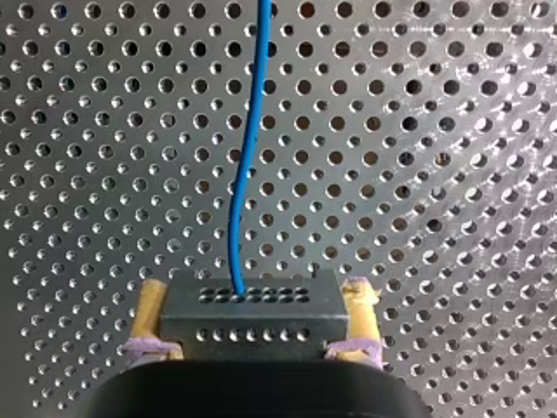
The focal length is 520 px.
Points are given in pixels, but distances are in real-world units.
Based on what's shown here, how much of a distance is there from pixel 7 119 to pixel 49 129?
0.093 ft

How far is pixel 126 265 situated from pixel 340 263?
5.52 inches

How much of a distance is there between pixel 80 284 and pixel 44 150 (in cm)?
9.2

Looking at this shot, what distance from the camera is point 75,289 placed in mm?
349

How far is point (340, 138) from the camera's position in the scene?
12.23 inches

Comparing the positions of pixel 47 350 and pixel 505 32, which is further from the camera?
pixel 47 350

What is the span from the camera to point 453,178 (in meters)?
0.32

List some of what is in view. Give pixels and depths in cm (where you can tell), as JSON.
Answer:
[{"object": "dark block connector", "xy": [288, 317]}, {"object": "perforated bench", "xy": [488, 175], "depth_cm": 31.3}]

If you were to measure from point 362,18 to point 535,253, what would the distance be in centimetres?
17.2

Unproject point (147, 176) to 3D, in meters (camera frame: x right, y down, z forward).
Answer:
(-0.082, -0.020, 0.323)

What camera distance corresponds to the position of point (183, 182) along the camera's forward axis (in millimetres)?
322

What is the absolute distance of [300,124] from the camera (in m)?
0.31

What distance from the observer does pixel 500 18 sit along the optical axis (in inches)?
11.22

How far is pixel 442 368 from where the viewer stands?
354 millimetres

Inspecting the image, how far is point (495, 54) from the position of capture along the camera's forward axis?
0.29 meters

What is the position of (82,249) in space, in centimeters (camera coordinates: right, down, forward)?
(-12.9, 2.7, 33.9)
